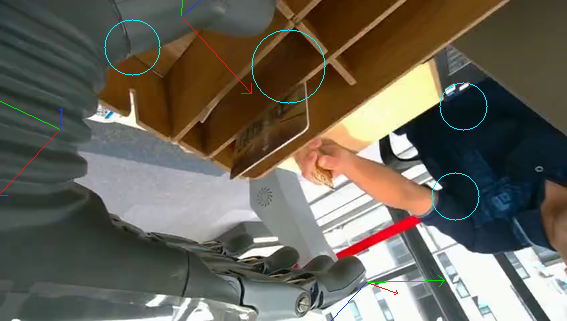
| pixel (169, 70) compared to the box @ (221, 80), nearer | The box @ (221, 80) |
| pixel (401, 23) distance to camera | 6in |
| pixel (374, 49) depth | 6in |
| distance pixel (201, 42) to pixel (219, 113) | 2in |
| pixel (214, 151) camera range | 7in |
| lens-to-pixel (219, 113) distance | 7in |
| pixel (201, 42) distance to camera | 7in |
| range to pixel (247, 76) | 7in |
